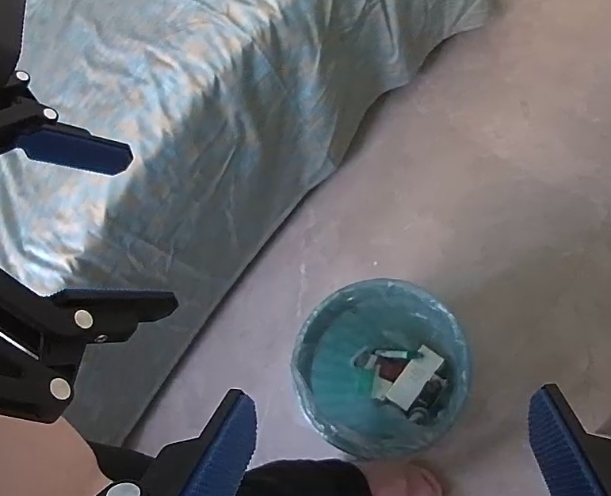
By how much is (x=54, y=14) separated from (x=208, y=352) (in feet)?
2.491

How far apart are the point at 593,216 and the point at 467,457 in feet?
1.498

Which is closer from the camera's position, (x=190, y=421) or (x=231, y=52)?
(x=231, y=52)

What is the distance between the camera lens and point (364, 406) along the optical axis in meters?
0.724

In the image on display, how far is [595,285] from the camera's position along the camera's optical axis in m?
0.696

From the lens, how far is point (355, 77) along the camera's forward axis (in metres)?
0.850

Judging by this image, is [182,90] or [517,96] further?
[517,96]

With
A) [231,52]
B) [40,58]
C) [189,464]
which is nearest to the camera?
[189,464]

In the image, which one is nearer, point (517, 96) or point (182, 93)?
point (182, 93)

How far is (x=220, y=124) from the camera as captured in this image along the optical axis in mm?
707

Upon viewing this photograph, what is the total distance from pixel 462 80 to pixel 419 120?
12.2 cm

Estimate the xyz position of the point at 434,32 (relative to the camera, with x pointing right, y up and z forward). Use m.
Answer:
(0.252, 0.450, 0.921)

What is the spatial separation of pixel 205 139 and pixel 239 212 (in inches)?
6.52

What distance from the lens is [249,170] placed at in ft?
2.604

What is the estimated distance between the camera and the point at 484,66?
0.854 meters

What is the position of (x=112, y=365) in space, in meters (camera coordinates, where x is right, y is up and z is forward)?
(-0.349, -0.200, 0.805)

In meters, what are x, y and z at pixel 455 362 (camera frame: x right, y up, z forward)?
(0.224, -0.173, 0.700)

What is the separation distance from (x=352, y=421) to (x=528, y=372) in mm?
288

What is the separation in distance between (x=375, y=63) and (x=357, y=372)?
553 millimetres

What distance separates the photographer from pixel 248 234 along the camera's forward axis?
2.863 feet

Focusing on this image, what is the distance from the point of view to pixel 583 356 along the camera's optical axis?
0.672 meters

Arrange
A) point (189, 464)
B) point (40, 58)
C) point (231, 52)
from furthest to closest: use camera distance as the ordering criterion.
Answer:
point (40, 58), point (231, 52), point (189, 464)

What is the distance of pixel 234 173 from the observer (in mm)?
777
